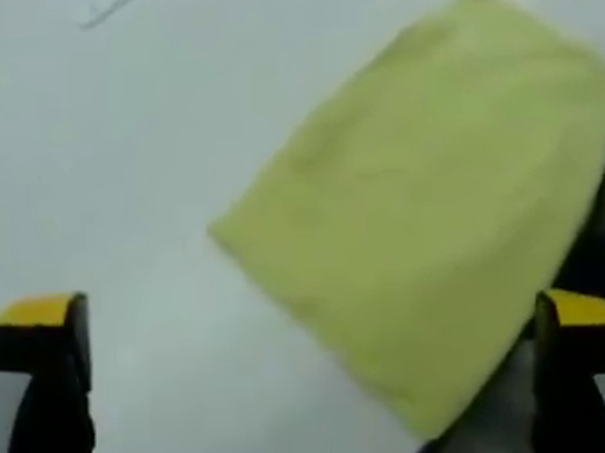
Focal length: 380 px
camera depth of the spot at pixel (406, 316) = 0.232 m.
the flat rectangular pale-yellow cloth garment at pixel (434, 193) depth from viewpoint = 0.255 m.
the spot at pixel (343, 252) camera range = 0.252 m.
